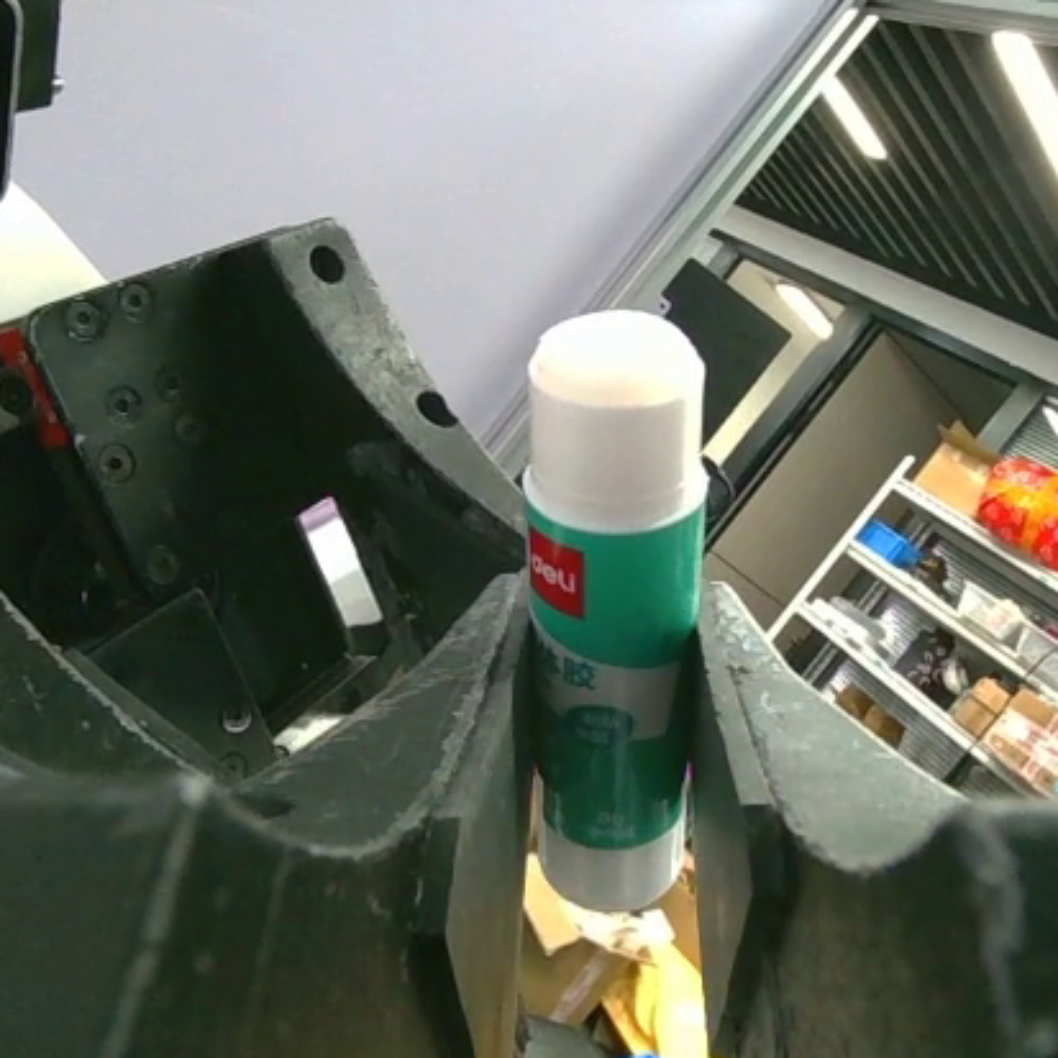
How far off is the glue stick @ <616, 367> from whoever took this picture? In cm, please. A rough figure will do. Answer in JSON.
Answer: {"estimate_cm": 11}
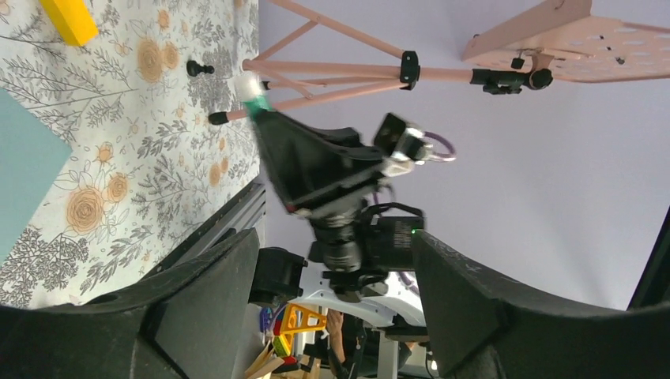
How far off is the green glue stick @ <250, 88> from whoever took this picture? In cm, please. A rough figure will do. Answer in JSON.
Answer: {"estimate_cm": 25}
